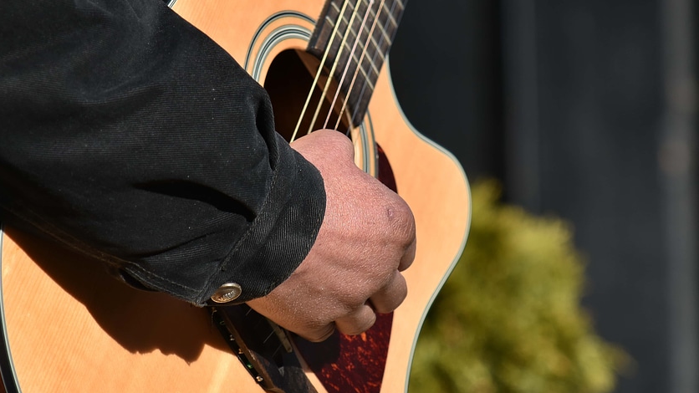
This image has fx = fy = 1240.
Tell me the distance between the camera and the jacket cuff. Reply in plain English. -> Measured from the camera, the jacket cuff is 648 mm away.
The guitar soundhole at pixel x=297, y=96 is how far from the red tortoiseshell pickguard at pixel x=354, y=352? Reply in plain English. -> The Euclidean distance from the red tortoiseshell pickguard at pixel x=354, y=352 to the guitar soundhole at pixel x=297, y=96 measures 175 mm.
